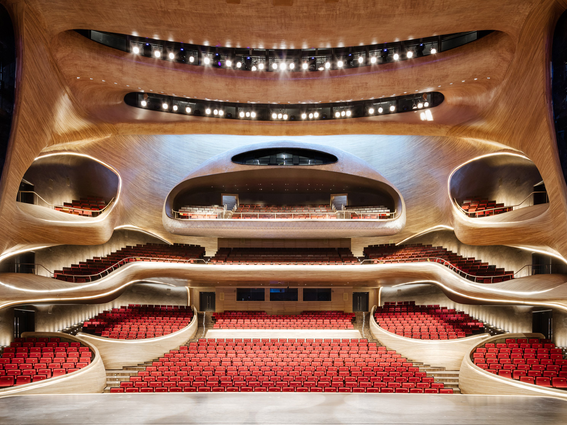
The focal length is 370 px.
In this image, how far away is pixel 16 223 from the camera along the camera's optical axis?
1061cm

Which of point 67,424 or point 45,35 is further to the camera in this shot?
point 45,35

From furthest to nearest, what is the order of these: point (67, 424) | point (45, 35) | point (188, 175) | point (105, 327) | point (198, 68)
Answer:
point (188, 175), point (105, 327), point (198, 68), point (45, 35), point (67, 424)

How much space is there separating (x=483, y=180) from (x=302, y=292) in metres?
10.8

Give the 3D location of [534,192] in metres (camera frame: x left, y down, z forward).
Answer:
(-9.10, -0.73, 13.33)

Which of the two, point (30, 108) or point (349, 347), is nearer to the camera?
point (30, 108)

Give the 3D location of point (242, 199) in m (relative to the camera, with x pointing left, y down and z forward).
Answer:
(2.64, -0.87, 23.72)

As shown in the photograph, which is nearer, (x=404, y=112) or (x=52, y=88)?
(x=52, y=88)

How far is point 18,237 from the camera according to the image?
11.2m

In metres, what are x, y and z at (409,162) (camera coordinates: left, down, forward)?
(-6.47, -2.59, 18.95)

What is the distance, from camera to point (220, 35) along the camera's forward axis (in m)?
8.80

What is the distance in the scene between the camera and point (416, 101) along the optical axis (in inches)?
488

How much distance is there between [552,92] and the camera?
8.64m

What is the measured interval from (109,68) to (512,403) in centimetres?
1268

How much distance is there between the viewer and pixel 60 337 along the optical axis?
46.4 ft

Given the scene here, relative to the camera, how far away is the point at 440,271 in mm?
15282

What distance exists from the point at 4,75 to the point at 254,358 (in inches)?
422

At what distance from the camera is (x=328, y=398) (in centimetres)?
813

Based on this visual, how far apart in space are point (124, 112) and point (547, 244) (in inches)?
558

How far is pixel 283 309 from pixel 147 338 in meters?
8.21

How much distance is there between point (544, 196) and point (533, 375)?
742 centimetres

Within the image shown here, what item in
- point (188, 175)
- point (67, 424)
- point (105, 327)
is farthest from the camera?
point (188, 175)

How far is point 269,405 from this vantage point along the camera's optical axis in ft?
24.8
